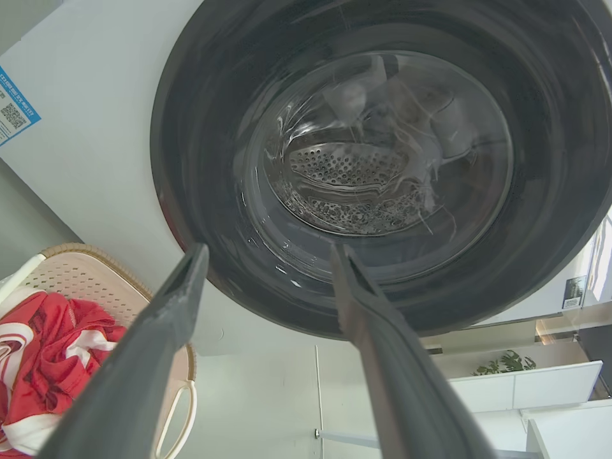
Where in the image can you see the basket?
[68, 249]

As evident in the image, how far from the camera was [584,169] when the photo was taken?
1.000ft

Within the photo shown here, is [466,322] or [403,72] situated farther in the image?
[466,322]

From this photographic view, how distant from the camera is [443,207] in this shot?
0.407 m

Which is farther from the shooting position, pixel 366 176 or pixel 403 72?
pixel 366 176

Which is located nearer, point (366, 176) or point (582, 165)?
point (582, 165)

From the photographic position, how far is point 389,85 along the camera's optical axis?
31.7 cm

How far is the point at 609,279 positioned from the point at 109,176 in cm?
69.1

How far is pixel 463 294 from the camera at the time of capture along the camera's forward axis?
1.423ft

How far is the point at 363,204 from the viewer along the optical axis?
43.3 cm

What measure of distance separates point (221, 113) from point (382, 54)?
15.8 centimetres

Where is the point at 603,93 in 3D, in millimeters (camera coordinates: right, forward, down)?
(239, 270, -109)

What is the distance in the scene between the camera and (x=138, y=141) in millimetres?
343

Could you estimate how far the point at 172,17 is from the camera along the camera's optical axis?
11.23 inches

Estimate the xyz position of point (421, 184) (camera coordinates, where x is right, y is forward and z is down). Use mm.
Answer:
(139, 401, -55)

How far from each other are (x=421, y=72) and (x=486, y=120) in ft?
0.257

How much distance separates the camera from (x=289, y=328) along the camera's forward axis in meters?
0.479

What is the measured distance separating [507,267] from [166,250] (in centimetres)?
43.8
